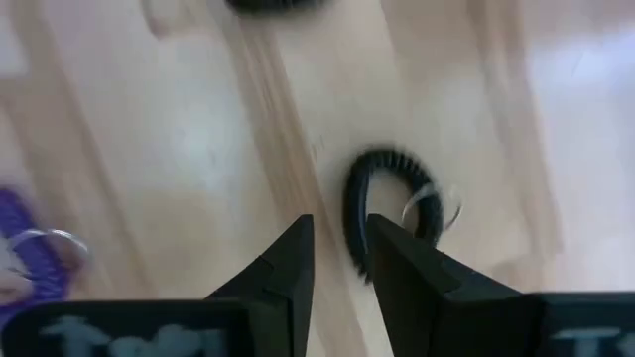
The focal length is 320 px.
Calculate the distance from the black keychain at 382,199 to the spot at pixel 269,151. (in metres) 0.050m
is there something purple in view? Yes, there's a purple item at the left edge.
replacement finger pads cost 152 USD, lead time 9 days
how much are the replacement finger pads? The replacement finger pads cost 152 USD.
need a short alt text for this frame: Black gripper fingers over a pale wooden surface, near a curved coiled black item with a metal ring.
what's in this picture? A robot gripper's dark fingers reach over a light wood surface with a bent black coil on a metal ring, part of a purple item with a ring on the left, and another black item cut off at the top.
What depth does the camera see the spot at pixel 269,151 at? (in metres) 0.125m
